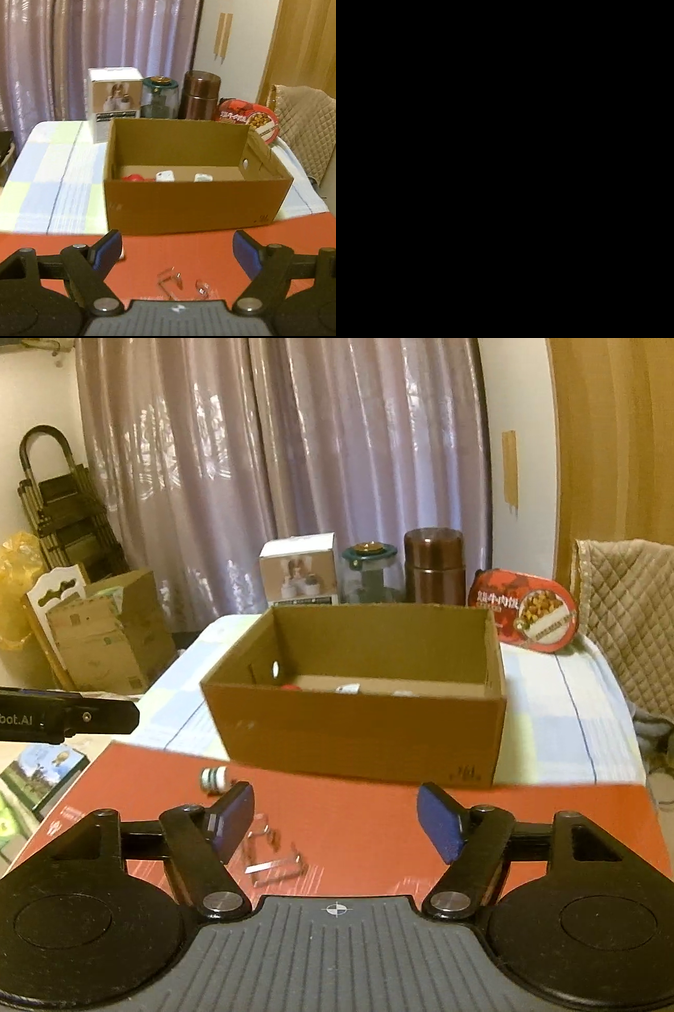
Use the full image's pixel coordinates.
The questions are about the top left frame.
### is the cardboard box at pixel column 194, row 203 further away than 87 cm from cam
No.

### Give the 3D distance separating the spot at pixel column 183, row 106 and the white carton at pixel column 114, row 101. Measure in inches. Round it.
8 in.

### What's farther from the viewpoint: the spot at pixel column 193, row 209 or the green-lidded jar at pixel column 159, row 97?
The green-lidded jar at pixel column 159, row 97.

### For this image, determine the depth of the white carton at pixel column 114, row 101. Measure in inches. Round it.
24 in.

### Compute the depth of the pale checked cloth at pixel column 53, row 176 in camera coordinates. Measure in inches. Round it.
21 in.

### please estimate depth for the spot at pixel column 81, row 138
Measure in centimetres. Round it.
67 cm.

